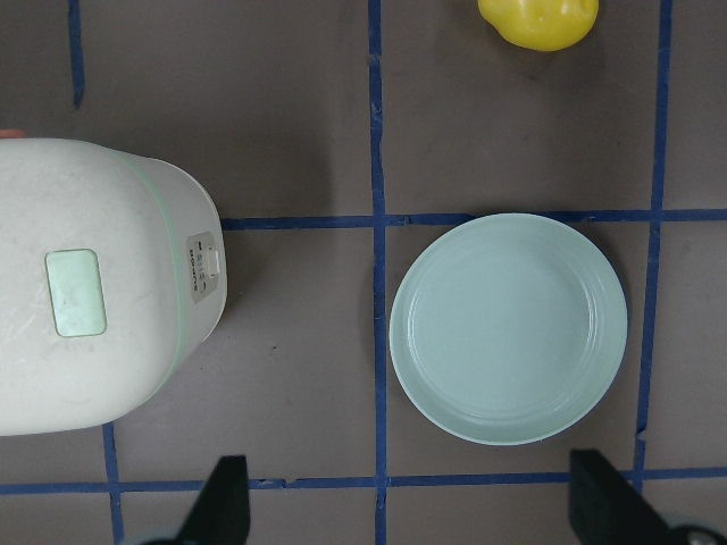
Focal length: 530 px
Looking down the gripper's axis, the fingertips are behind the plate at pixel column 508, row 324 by 297 mm.
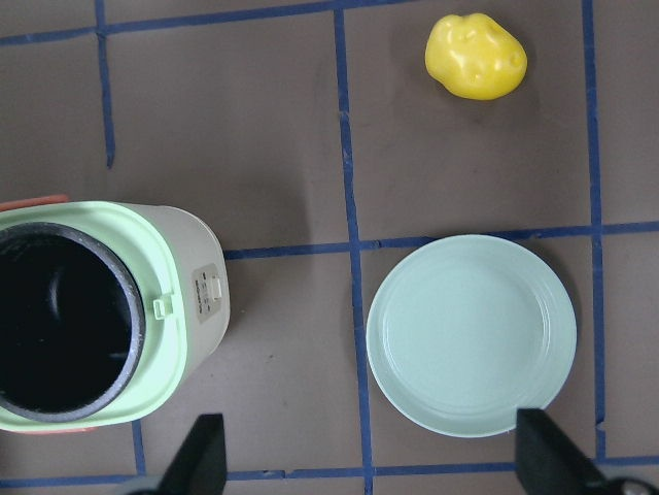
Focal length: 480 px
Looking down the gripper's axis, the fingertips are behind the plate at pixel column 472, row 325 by 313 mm.
